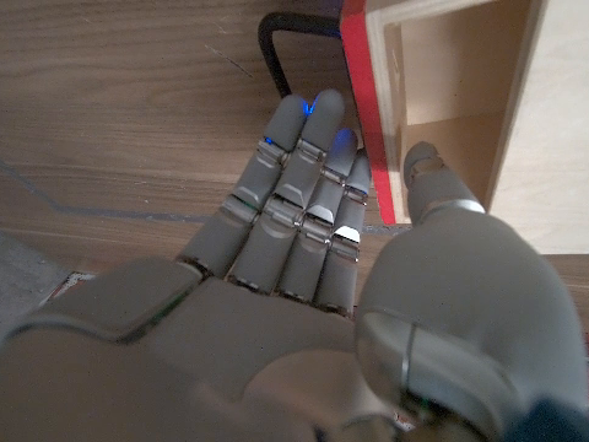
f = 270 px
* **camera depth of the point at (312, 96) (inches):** 9
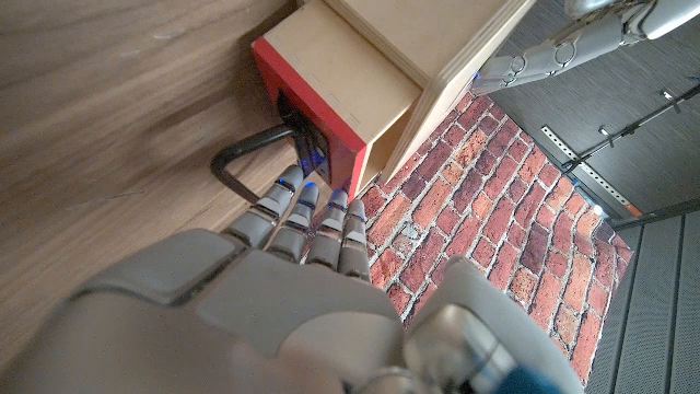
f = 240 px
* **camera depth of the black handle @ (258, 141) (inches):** 5
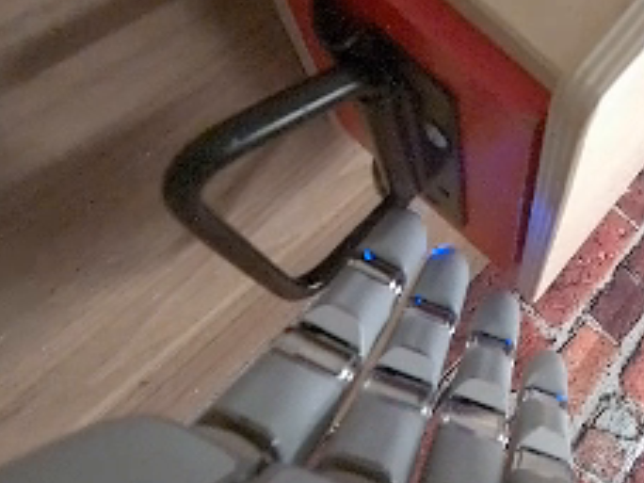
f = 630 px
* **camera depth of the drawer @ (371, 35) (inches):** 6
